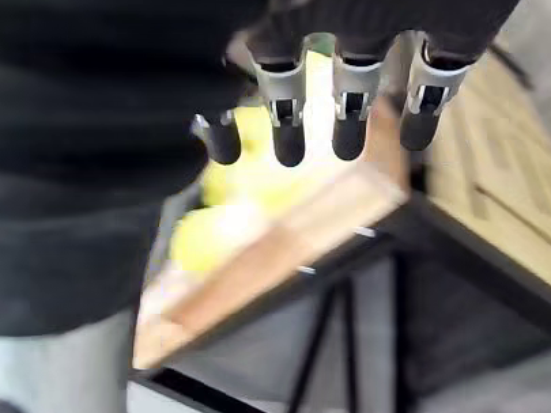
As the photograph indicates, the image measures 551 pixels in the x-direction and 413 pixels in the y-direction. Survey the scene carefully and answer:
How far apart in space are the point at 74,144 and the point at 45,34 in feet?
0.05

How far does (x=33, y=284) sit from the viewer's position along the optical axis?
6.7cm

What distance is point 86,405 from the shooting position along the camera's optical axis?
97 millimetres

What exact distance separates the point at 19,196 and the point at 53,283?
23mm

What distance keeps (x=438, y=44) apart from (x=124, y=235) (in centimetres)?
8.7

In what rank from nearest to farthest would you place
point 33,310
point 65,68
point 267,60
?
1. point 65,68
2. point 33,310
3. point 267,60

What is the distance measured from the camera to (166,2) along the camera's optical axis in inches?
1.99

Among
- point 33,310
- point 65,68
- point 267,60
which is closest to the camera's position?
point 65,68

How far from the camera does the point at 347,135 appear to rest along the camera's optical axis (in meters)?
0.17

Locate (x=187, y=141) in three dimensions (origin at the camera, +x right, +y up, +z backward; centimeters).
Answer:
(-1.4, 1.0, -6.6)

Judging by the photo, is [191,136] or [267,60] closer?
[191,136]

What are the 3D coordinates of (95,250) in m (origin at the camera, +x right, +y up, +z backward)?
(-0.030, -0.008, -0.069)

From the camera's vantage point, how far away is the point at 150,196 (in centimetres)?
6.5

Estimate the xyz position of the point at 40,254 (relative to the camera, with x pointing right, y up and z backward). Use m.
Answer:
(-0.036, -0.008, -0.064)

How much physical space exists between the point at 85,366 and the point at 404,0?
99 mm

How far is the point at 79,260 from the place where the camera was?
7.0 cm

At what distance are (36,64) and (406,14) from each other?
6.4 cm

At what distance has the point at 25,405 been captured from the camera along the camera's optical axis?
3.49 inches

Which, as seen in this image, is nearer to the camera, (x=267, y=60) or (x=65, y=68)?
(x=65, y=68)

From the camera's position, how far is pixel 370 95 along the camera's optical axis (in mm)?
149

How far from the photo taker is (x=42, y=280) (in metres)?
0.07

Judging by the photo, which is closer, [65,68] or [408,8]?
[65,68]

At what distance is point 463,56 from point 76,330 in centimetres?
11.6
